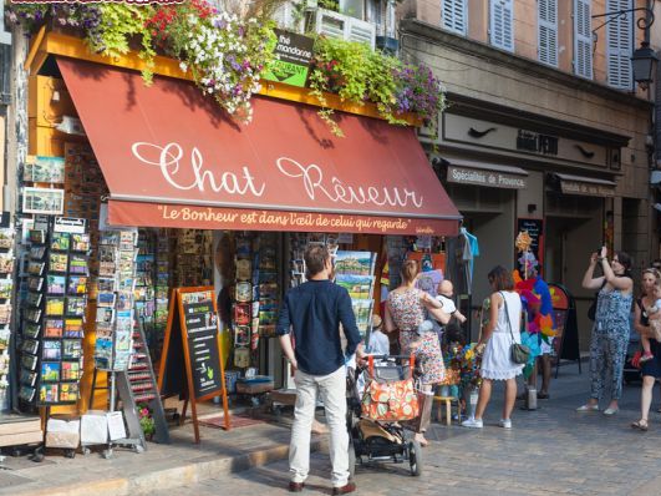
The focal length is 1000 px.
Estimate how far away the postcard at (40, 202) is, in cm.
812.5
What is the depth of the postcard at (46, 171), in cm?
821.9
